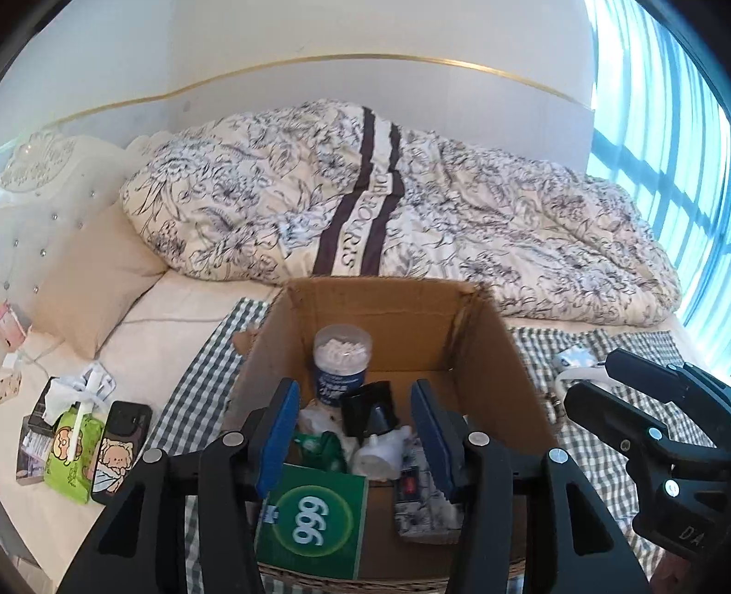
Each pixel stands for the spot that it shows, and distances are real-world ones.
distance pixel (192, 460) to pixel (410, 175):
0.825 metres
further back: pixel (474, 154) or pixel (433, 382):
pixel (474, 154)
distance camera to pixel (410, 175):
0.761 metres
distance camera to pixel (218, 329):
0.431 metres
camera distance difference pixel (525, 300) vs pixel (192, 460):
0.392 metres
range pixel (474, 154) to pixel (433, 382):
0.719 metres
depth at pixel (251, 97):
0.963 metres
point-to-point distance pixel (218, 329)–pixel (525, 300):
0.539 metres
